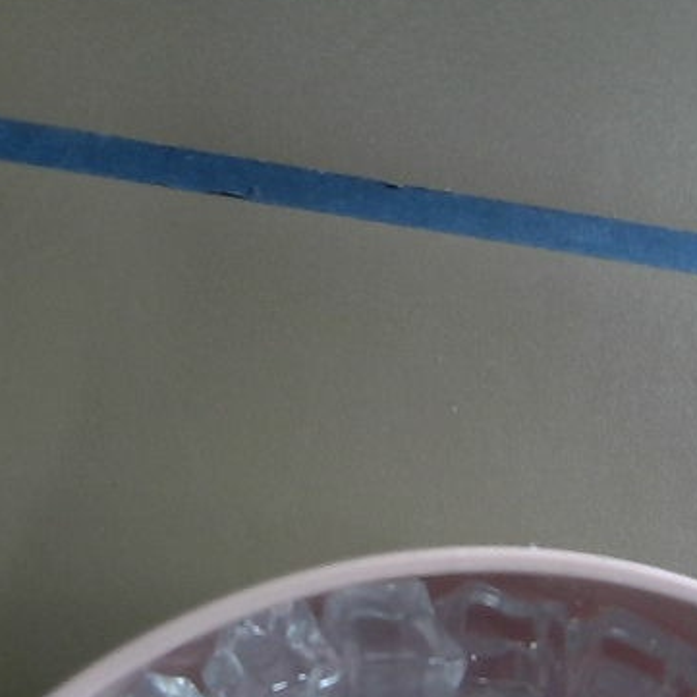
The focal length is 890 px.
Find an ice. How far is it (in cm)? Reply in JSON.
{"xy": [402, 661], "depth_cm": 17.3}
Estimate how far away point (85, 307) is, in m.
0.22
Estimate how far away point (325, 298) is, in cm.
22.3
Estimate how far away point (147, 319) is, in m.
0.22
